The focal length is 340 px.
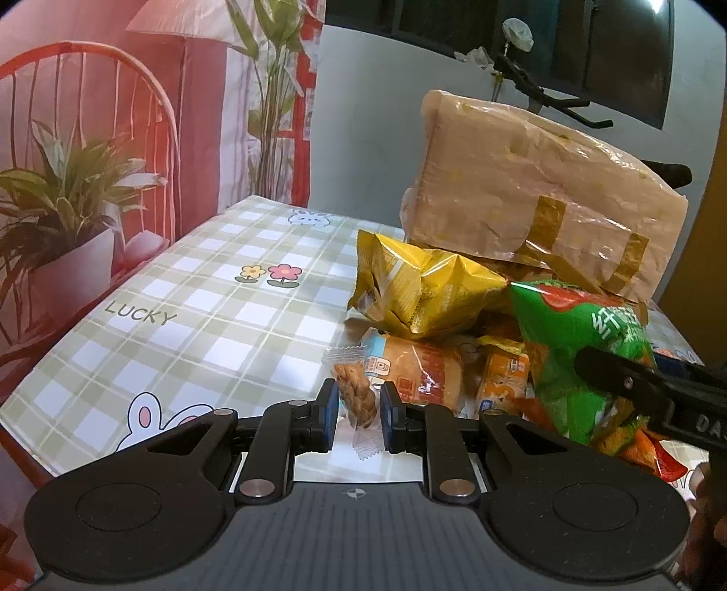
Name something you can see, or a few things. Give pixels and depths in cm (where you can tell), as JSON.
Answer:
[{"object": "small clear-wrapped twisted biscuit", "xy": [357, 391]}, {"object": "yellow chip bag", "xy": [418, 287], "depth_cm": 25.1}, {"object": "checked tablecloth", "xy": [205, 296], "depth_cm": 34.5}]

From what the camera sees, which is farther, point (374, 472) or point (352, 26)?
point (352, 26)

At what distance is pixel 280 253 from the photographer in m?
0.441

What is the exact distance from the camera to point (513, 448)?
0.070m

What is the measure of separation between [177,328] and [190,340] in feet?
0.081

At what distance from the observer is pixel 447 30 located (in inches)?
47.91

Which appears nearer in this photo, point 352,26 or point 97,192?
point 97,192

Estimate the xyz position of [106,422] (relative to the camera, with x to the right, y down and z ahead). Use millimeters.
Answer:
(-193, 88, 199)

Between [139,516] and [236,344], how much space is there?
25.9 cm

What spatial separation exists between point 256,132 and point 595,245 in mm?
630

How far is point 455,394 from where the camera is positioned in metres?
0.228

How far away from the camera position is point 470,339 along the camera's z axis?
0.311 metres

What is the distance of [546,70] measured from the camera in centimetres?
126.4

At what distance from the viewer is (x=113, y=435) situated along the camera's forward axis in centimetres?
19.3

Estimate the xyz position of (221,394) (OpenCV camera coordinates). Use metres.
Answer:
(-0.106, 0.068, 0.247)

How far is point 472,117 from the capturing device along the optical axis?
23.2 centimetres

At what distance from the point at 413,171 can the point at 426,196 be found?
1301mm

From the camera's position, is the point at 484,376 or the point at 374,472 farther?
the point at 484,376
